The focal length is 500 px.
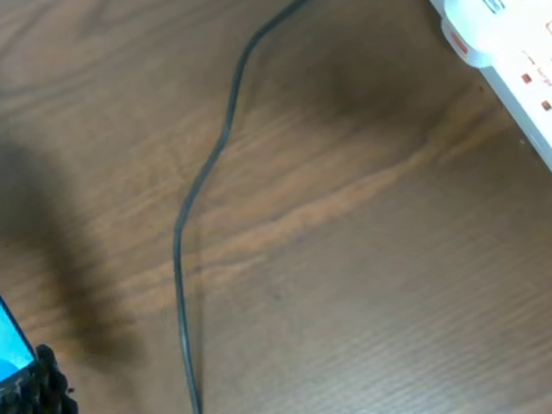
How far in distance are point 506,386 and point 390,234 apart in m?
0.123

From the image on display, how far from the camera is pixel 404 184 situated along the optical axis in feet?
1.145

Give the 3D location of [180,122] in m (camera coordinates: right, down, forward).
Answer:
(-0.074, -0.066, 0.397)

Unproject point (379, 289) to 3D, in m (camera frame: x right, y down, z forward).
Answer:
(0.071, 0.057, 0.340)

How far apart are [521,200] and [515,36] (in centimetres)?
10.7

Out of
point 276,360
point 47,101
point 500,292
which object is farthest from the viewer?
point 47,101

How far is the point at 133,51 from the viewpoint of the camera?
0.418m

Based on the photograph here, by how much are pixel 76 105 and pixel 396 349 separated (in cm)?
31.6

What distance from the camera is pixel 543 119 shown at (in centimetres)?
31.1

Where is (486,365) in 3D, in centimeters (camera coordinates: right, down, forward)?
(13.6, 10.3, 31.7)

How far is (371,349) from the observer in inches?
13.16

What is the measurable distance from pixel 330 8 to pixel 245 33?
0.227 feet

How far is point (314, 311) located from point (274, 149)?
0.122 meters

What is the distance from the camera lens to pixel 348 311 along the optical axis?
342mm

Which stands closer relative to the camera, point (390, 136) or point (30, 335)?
point (390, 136)

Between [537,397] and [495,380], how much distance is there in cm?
2.7

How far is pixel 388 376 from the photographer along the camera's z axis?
32.9cm

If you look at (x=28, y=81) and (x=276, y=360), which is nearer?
(x=276, y=360)

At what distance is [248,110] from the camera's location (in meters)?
0.386

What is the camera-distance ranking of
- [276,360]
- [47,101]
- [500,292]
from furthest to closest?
[47,101] → [276,360] → [500,292]

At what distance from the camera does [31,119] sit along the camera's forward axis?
16.86 inches

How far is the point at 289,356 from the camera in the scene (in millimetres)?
346

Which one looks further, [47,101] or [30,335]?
[47,101]
